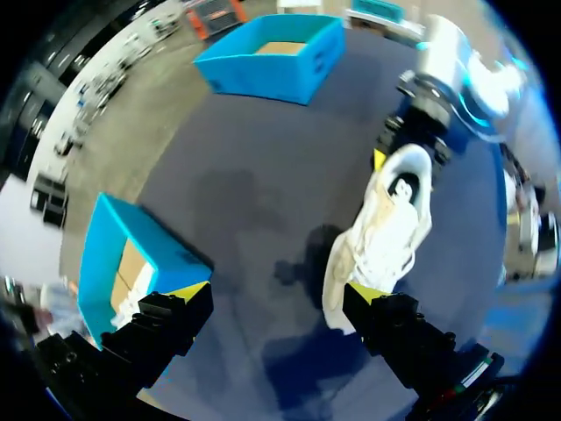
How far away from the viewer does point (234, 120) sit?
16.0 in
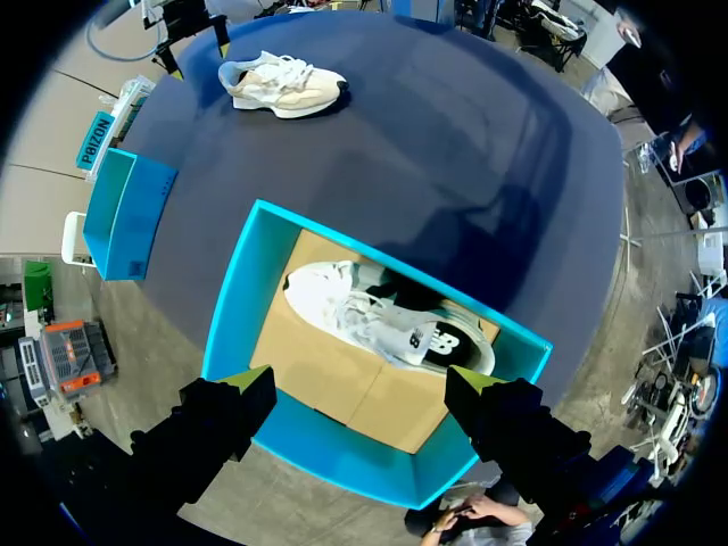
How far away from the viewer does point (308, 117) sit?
14.7 in
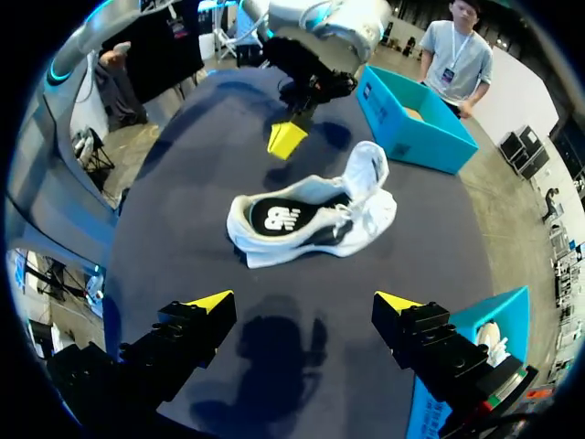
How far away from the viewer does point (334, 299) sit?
11.6 in
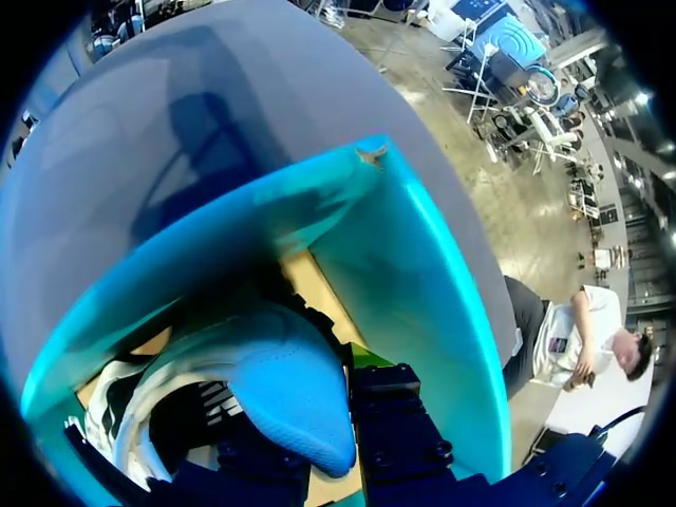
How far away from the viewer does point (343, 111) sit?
8.8 in
